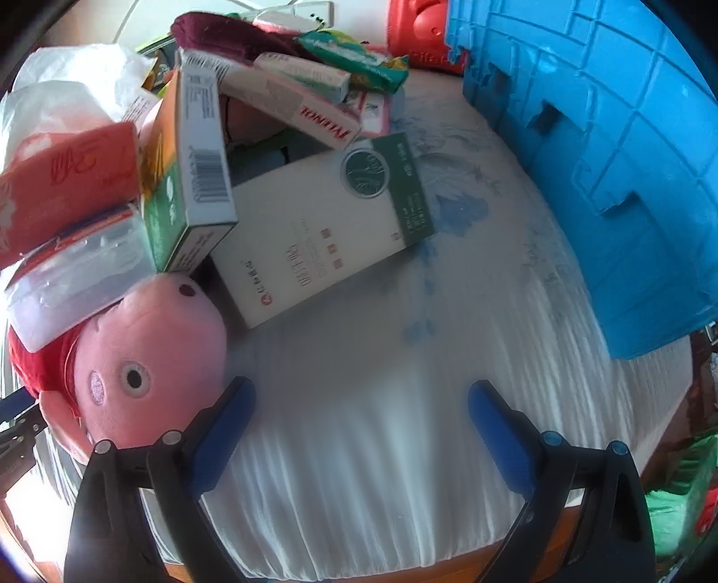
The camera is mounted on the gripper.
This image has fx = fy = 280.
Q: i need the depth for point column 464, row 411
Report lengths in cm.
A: 15.1
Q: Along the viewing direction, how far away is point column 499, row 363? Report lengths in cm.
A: 16.5
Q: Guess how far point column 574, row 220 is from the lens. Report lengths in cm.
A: 20.3
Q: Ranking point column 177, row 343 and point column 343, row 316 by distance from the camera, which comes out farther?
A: point column 343, row 316
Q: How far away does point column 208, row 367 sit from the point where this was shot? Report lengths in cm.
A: 10.3
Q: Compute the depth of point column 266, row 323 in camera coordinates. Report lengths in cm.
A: 17.4
